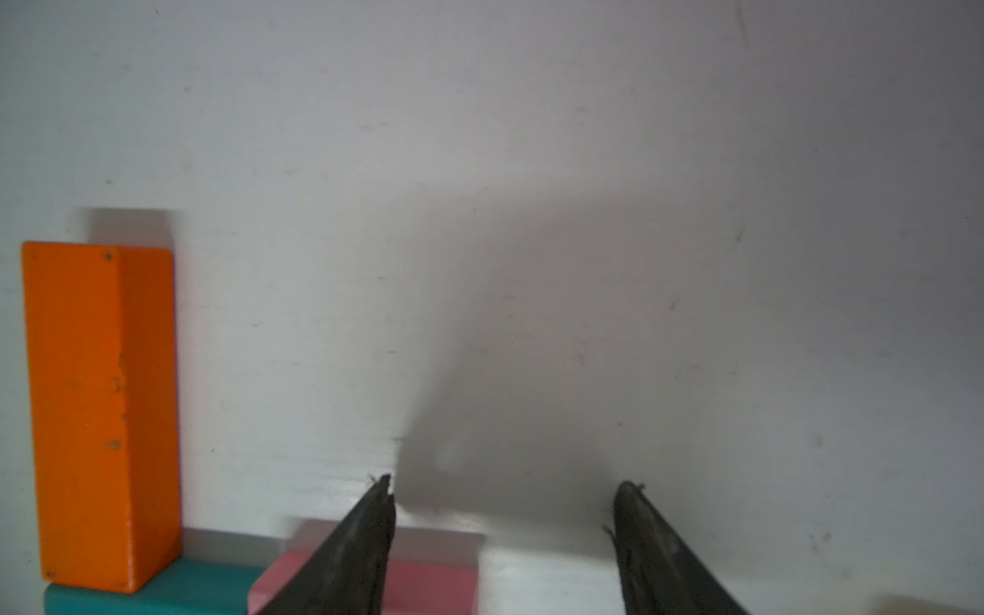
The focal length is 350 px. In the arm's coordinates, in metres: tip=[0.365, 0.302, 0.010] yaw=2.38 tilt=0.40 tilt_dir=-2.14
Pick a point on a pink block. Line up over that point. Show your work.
Pink block: pixel (425, 588)
Where the gripper would land: (510, 497)
Error right in the image ~ -0.024 m
Error up in the image ~ -0.021 m
Image right, in the arm's axes = (cos(yaw), sin(yaw)) = (cos(2.38), sin(2.38)) = (-0.724, 0.690)
Image up, in the arm's axes = (-sin(yaw), cos(yaw)) = (-0.690, -0.724)
Move = error right * image right + error up * image up = -0.024 * (-0.724, 0.690) + (-0.021) * (-0.690, -0.724) = (0.032, -0.001) m
Goal = tip + move = (0.365, 0.302) + (0.032, -0.001) = (0.397, 0.301) m
Length of the move = sqrt(0.032**2 + (-0.001)**2) = 0.032 m
Lined up before the move (within 0.02 m)? 0.032 >= 0.02, so no
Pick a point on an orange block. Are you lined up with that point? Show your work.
Orange block: pixel (97, 291)
Where the gripper would land: (510, 497)
Error right in the image ~ -0.103 m
Error up in the image ~ 0.054 m
Image right, in the arm's axes = (cos(yaw), sin(yaw)) = (cos(2.38), sin(2.38)) = (-0.724, 0.690)
Image up, in the arm's axes = (-sin(yaw), cos(yaw)) = (-0.690, -0.724)
Move = error right * image right + error up * image up = -0.103 * (-0.724, 0.690) + 0.054 * (-0.690, -0.724) = (0.037, -0.110) m
Goal = tip + move = (0.365, 0.302) + (0.037, -0.110) = (0.402, 0.192) m
Length of the move = sqrt(0.037**2 + (-0.110)**2) = 0.116 m
Lined up (within 0.02 m)? 0.116 >= 0.02, so no
